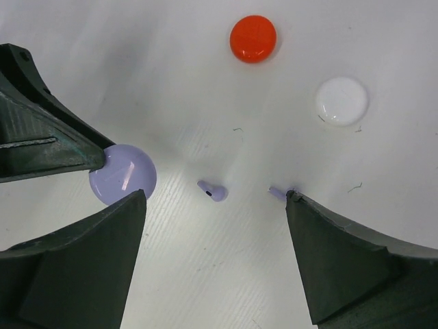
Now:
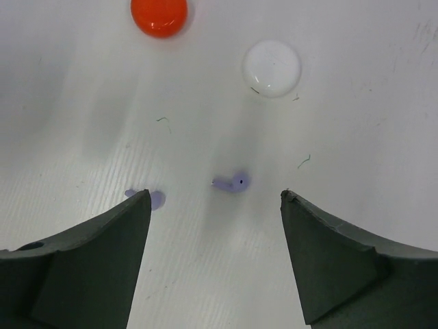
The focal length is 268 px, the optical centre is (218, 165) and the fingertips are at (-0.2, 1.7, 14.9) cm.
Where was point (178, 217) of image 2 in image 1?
[236, 211]
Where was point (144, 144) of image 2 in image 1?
[219, 146]
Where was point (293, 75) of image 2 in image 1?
[359, 110]
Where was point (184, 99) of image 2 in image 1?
[259, 116]
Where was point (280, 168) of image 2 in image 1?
[331, 189]
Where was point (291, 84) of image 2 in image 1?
[356, 118]
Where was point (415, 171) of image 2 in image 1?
out of view
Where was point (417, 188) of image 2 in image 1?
out of view
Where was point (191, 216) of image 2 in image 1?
[246, 213]
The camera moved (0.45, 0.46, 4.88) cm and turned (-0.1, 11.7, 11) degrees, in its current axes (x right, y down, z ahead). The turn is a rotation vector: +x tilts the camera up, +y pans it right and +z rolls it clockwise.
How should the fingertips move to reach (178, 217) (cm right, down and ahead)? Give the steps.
Match in image 1: (236, 211)
Lens distortion: small, but the parallax is too slight for a reliable depth
Depth by eye ~ 24.1 cm
Right of the camera = (x - centre x) * depth / focal length = (178 - 218) * 24.1 / 268 = -3.6 cm
Down from the camera = (y - centre y) * depth / focal length = (217 - 165) * 24.1 / 268 = 4.7 cm
From the fingertips = (right, down, depth) - fingertips = (-3.6, 4.7, 24.1) - (-0.2, 1.7, 14.9) = (-3.4, 3.0, 9.2) cm
Between the fingers? no
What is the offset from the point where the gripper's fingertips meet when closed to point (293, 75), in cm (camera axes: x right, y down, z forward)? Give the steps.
Match in image 1: (359, 110)
Lens distortion: small
Corrected for the turn = (359, 110) rotated by (0.1, -11.7, -11) degrees = (284, 95)
Disparity in y = 95 - 75 = 20 px
Pixels from centre = 95 - 165 = -70 px
Depth = (focal length * move down - pixels from centre * move ahead) / disparity = (268 * 0.46 - (-70) * 4.88) / 20 = (123.28 - (-341.6)) / 20 = 464.88 / 20 = 23.2 cm
Right of the camera = (x - centre x) * depth / focal length = (293 - 218) * 23.2 / 268 = 6.5 cm
Down from the camera = (y - centre y) * depth / focal length = (75 - 165) * 23.2 / 268 = -7.8 cm
From the fingertips = (right, down, depth) - fingertips = (6.5, -7.8, 23.2) - (-0.2, 1.7, 14.9) = (6.7, -9.5, 8.3) cm
Between the fingers? no
